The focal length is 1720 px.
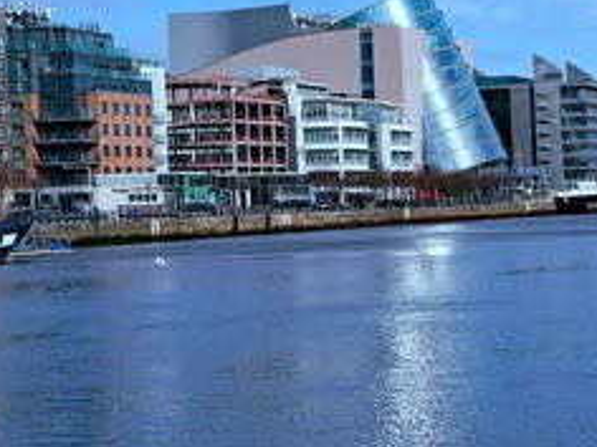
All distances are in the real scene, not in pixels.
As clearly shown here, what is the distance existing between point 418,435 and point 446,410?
6.51 feet

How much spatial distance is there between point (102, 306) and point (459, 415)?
80.2 feet

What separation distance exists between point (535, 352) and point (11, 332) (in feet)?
43.5

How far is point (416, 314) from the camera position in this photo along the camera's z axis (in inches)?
1438

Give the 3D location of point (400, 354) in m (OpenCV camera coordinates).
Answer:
(1.65, 2.12, 27.82)

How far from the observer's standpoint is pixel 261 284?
51.5 metres

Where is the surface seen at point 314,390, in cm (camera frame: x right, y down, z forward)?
(23, 226, 2353)

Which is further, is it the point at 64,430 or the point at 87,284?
the point at 87,284

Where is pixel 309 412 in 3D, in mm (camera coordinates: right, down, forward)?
(144, 2316, 21229)

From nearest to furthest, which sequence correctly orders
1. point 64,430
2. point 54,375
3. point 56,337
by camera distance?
point 64,430 → point 54,375 → point 56,337

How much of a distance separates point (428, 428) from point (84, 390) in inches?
268

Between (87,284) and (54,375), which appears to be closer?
(54,375)

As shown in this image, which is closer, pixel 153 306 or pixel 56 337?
pixel 56 337

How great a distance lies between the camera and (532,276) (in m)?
50.7

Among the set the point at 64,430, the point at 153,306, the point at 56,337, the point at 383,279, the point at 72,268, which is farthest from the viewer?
the point at 72,268

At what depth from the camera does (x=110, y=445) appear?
759 inches

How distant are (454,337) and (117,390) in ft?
27.0

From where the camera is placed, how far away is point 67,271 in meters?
68.1

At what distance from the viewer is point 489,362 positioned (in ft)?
86.2

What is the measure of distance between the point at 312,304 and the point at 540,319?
329 inches

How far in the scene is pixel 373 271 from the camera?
5714 centimetres

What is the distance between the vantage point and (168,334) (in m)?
33.9

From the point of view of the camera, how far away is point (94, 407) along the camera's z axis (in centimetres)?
2267
